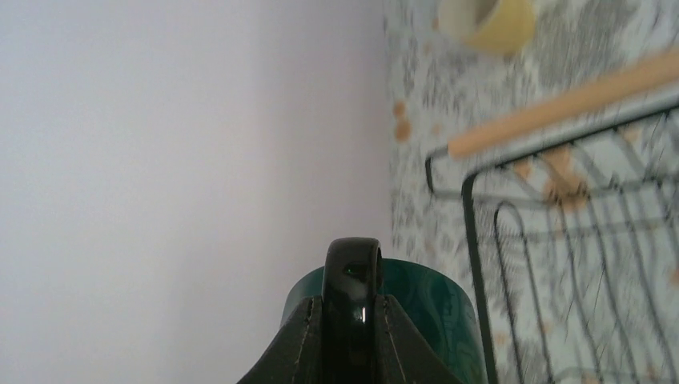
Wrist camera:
Query: Determine the distance from the yellow cup @ [488, 20] to the dish rack @ [472, 241]. (Unit: cm)
Result: roughly 23.6 cm
Query: I'm wondering how far the point at [470, 326] is from the dark teal mug @ [425, 308]. (Unit: cm)
Result: roughly 2.2 cm
Query: How far away from the viewer does the dark teal mug @ [425, 308] sit? (Unit: cm)
Result: roughly 12.2 cm
Query: Pick the farther one: the yellow cup @ [488, 20] or the dish rack @ [472, 241].
Result: the yellow cup
Query: Seen from the camera, which is farther off, the point at [427, 131] or the point at [231, 213]?
Result: the point at [427, 131]
Query: How far do you reckon the point at [416, 147] is from the point at [203, 256]? (Unit: cm)
Result: roughly 35.0 cm
Query: For this image, determine the depth of the point at [306, 38]. (Unit: cm)
Result: roughly 52.1 cm
